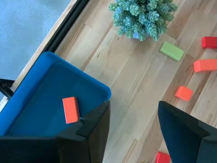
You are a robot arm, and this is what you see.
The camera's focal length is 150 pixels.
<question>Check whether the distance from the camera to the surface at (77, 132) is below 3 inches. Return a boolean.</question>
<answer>true</answer>
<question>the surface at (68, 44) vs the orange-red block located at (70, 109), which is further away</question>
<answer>the surface at (68, 44)</answer>
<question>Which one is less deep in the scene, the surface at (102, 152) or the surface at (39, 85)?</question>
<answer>the surface at (102, 152)</answer>
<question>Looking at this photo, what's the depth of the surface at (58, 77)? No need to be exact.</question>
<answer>~16 inches</answer>
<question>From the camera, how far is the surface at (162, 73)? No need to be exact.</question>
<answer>~16 inches</answer>
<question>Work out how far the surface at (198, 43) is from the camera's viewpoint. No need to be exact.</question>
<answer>~16 inches</answer>
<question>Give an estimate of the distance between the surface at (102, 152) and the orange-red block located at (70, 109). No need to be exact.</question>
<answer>~12 inches</answer>
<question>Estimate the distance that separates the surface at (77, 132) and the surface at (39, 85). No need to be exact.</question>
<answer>~15 inches</answer>
